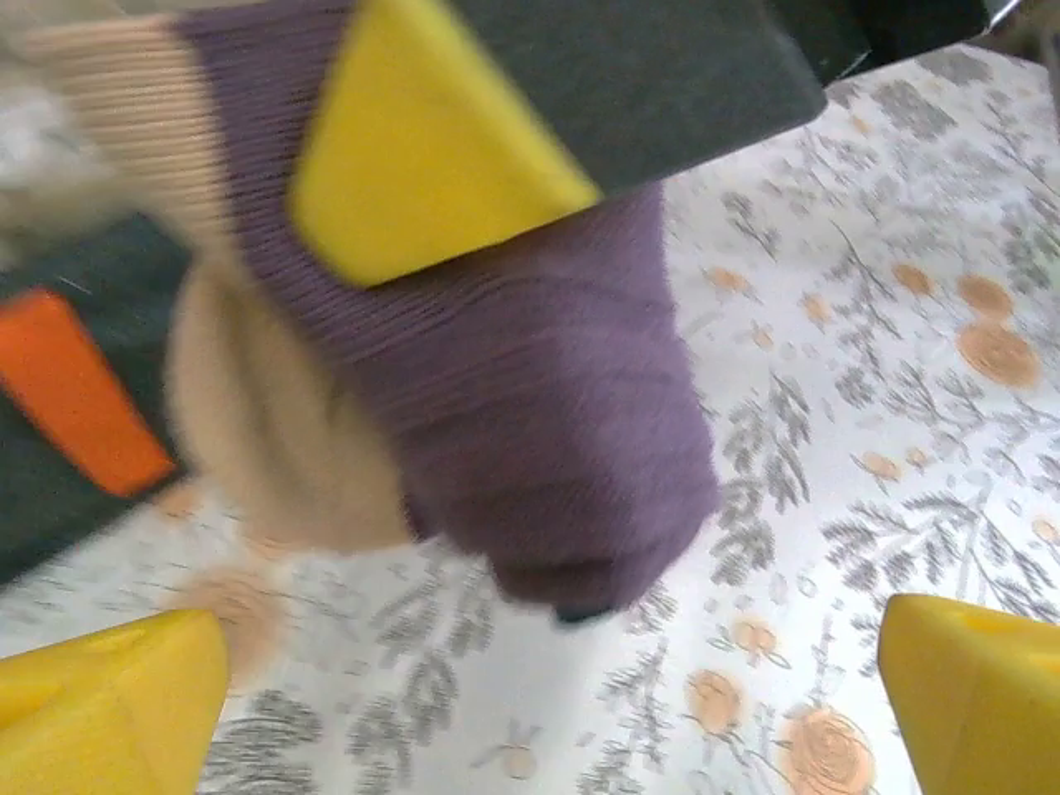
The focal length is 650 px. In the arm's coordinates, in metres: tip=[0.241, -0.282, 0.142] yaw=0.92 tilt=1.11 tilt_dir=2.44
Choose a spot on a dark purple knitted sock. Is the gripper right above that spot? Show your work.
Dark purple knitted sock: at (520, 368)
Spot straight below the gripper: (513, 765)
Gap right in the image ≈ -0.006 m
Gap up in the image ≈ 0.027 m
Image right, in the arm's axes = (cos(yaw), sin(yaw)) = (cos(0.92), sin(0.92)) = (0.606, 0.796)
Image up, in the arm's axes = (-sin(yaw), cos(yaw)) = (-0.796, 0.606)
Move = gap right * image right + gap up * image up = -0.006 * (0.606, 0.796) + 0.027 * (-0.796, 0.606) = (-0.025, 0.012) m
Goal = tip + move = (0.241, -0.282) + (-0.025, 0.012) = (0.216, -0.270) m
Distance to move = sqrt((-0.025)^2 + 0.012^2) = 0.028 m
Lined up (within 0.02 m)? 0.028 >= 0.02, so no
